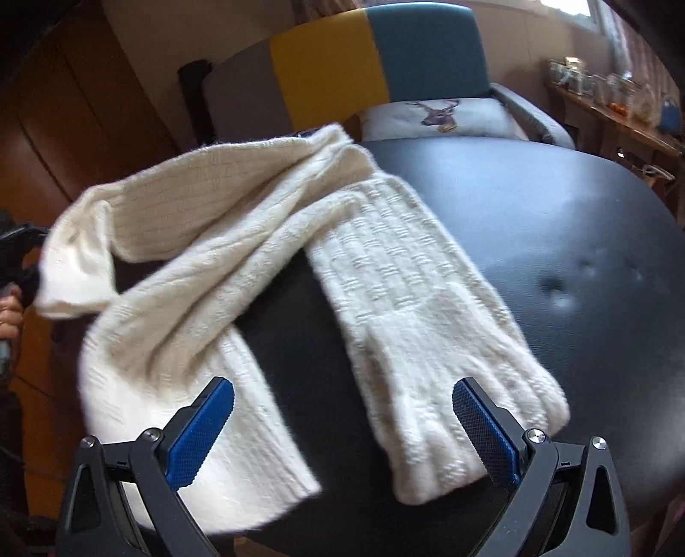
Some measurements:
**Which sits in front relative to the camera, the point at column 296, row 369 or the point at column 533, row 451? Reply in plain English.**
The point at column 533, row 451 is closest.

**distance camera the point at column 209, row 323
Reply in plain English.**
The camera is 8.8 in from the point at column 209, row 323.

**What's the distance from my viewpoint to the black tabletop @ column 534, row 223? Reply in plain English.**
9.4 in, roughly.

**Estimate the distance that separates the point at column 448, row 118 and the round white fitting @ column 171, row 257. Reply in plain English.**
I can't spot any round white fitting.

